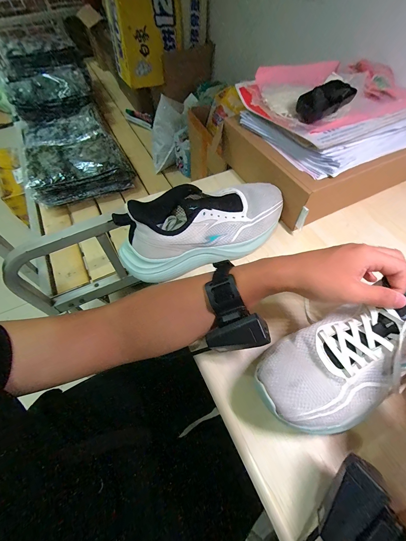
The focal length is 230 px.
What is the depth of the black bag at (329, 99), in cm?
39.4
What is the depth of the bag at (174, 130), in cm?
96.5
